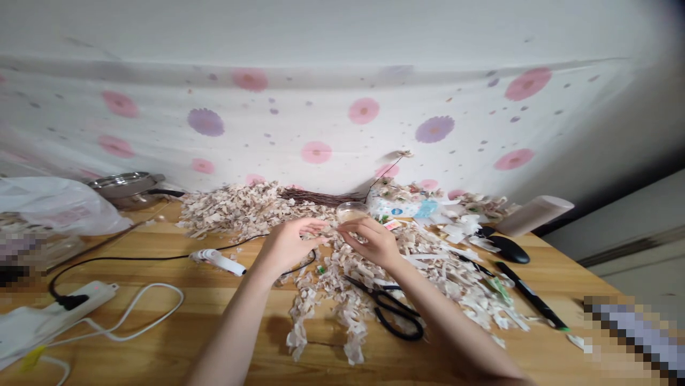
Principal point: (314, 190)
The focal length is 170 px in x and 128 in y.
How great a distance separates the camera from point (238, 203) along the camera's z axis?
54.3 centimetres

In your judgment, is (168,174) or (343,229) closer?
(343,229)

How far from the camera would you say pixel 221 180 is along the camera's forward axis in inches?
24.33

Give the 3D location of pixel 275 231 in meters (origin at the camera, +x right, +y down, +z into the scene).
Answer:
(-0.056, 0.078, 0.240)

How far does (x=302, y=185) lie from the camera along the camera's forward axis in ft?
2.05

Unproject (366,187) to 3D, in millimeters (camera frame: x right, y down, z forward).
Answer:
(188, -11, 621)

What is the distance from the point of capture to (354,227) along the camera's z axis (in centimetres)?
26.2

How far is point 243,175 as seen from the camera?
1.965 feet

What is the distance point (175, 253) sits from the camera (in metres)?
0.44

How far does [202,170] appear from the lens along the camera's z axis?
585 millimetres

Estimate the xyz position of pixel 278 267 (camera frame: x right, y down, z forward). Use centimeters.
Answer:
(-4.5, 12.6, 20.7)

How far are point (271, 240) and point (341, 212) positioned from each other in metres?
0.35

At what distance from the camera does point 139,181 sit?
52.6 cm

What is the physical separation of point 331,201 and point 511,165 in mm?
595

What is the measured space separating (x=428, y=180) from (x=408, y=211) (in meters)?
0.18

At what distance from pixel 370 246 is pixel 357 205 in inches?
14.16

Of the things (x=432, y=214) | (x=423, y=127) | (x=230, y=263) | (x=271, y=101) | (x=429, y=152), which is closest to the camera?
(x=230, y=263)

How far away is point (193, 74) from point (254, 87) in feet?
0.42

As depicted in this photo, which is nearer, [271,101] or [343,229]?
[343,229]

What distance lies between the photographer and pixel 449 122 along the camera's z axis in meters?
0.44

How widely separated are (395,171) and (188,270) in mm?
671

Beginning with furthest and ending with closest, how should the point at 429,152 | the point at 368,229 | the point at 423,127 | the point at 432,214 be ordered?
the point at 432,214
the point at 429,152
the point at 423,127
the point at 368,229

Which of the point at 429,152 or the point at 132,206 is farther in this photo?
the point at 132,206
